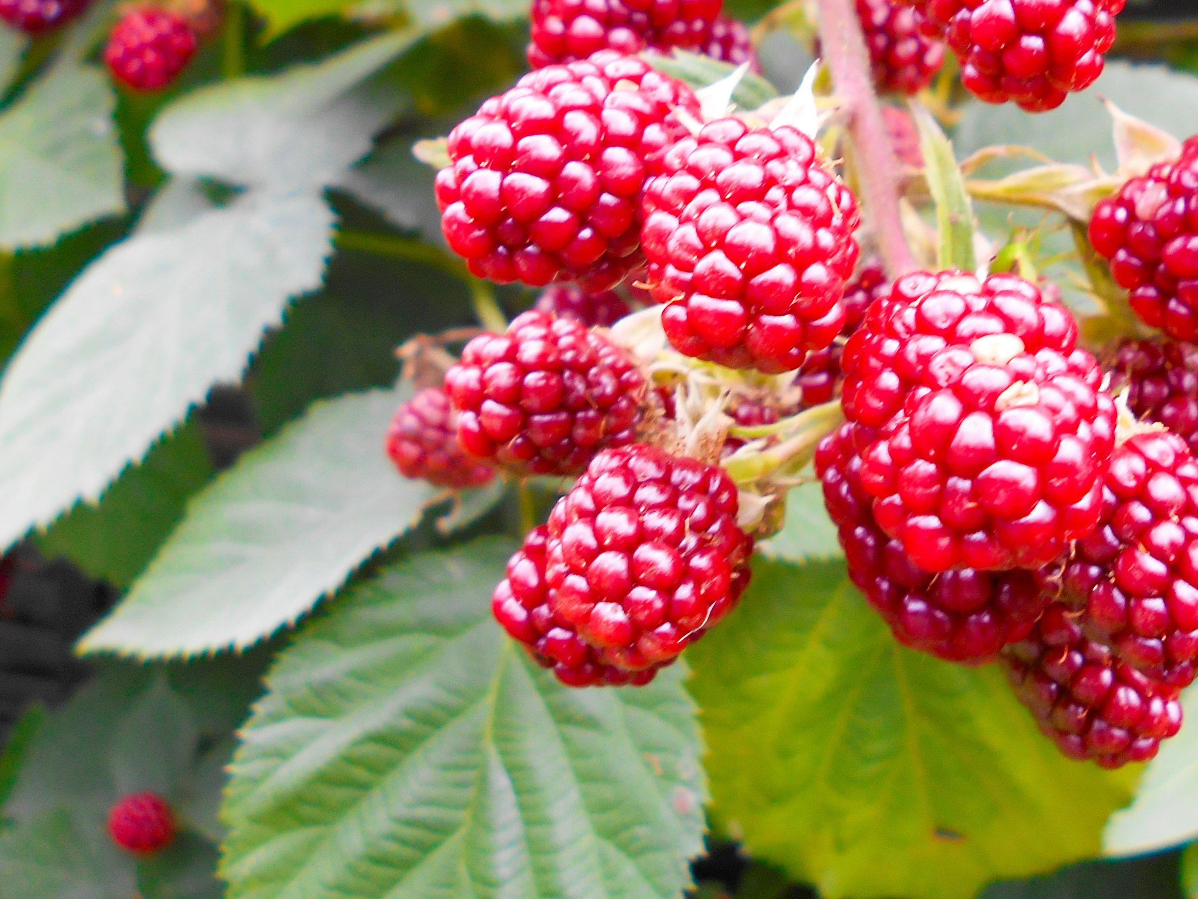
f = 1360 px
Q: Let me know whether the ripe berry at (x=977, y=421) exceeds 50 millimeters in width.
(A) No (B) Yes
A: (A) No
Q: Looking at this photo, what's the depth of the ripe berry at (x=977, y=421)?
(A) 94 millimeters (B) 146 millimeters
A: (A) 94 millimeters
